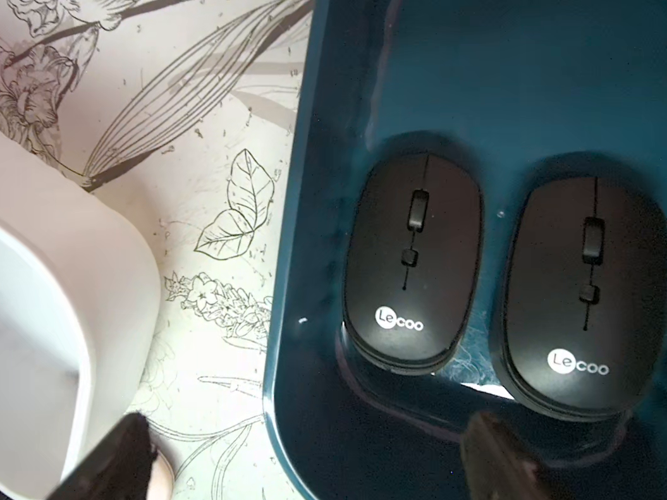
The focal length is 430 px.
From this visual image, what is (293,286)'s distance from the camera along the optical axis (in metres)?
0.172

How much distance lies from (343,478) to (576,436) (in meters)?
0.108

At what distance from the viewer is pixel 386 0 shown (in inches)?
7.35

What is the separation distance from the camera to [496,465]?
8.8cm

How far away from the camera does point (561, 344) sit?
17.9 cm

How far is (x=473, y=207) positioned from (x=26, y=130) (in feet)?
0.925

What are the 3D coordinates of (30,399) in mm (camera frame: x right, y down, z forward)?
(-192, 87, 270)

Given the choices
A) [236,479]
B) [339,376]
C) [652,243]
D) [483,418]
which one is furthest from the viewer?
[236,479]

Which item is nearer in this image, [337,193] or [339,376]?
[337,193]

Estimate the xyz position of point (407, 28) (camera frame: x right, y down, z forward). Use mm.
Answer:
(34, -97, 192)

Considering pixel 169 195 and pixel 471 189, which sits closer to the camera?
pixel 471 189

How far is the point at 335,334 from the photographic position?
0.228m

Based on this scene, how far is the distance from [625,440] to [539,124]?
13.4 cm

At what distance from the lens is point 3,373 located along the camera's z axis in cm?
27.4

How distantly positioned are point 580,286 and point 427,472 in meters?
0.101

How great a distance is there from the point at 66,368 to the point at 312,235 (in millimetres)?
222

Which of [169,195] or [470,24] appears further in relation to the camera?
[169,195]

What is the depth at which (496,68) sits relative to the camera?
0.618ft

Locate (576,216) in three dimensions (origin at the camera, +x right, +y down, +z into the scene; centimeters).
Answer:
(9.7, -1.4, 17.7)

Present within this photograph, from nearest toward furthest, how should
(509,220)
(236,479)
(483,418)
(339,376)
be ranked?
(483,418)
(509,220)
(339,376)
(236,479)

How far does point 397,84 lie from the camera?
0.199 metres

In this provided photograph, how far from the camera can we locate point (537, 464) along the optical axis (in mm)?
84

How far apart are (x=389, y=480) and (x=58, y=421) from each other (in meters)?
0.203
